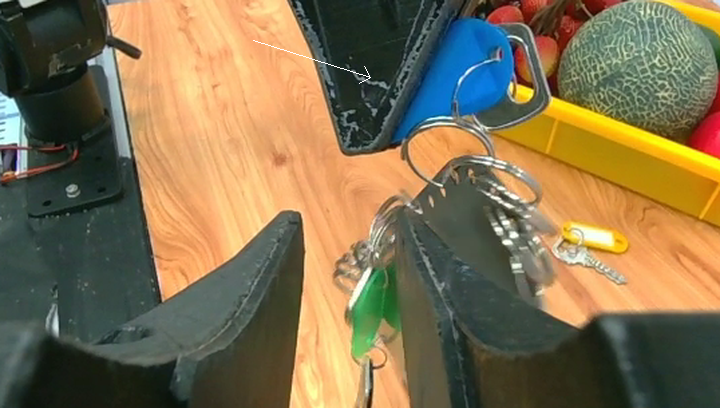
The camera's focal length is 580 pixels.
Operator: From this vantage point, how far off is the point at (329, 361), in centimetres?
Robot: 36.4 cm
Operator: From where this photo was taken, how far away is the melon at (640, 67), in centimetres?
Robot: 41.7 cm
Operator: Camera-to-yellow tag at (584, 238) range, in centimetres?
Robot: 42.9 cm
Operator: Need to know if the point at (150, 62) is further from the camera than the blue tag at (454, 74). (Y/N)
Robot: Y
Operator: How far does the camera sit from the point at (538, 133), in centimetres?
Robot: 48.1 cm
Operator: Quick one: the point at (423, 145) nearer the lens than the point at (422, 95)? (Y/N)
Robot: N
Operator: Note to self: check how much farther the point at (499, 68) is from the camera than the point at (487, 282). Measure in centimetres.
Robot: 3.3 cm
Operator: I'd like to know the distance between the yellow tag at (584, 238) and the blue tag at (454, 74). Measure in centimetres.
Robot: 33.2 cm
